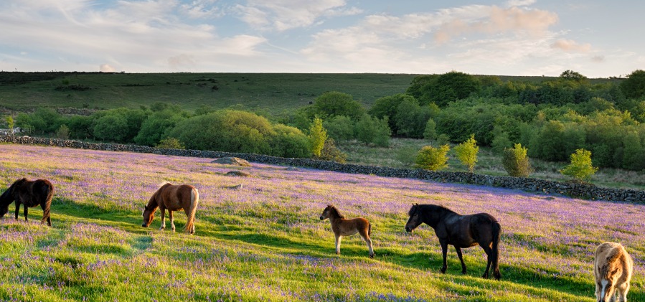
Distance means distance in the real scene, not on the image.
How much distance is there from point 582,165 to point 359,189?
32554 mm

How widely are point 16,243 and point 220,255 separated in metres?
4.83

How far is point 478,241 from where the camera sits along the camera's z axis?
12.5 meters

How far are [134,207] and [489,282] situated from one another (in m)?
15.0

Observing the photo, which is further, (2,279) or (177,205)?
(177,205)

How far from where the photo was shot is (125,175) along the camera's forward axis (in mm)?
29616

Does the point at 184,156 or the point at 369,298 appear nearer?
the point at 369,298

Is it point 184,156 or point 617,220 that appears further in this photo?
point 184,156

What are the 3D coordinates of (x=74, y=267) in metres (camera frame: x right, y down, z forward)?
(-5.01, 2.35, 8.65)

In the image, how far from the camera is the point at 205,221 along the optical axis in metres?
18.2

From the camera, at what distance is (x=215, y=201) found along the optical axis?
21804 mm

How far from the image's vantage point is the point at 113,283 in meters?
8.01

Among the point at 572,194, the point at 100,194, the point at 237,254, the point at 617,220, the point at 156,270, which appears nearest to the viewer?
the point at 156,270

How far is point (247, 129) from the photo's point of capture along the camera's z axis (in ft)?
246

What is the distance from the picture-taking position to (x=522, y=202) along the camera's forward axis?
1348 inches

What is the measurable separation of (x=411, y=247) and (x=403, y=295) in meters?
7.20

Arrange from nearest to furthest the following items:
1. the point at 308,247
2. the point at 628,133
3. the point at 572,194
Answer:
1. the point at 308,247
2. the point at 572,194
3. the point at 628,133

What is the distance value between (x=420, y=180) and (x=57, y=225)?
42.1 m

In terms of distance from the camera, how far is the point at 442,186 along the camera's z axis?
4459cm

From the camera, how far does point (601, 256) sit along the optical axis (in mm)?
9611

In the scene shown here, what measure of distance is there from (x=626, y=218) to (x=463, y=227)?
855 inches

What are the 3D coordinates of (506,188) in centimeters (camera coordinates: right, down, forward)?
(1998, 411, 4740)

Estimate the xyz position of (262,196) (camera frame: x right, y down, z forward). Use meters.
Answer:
(-3.45, 2.67, 24.95)
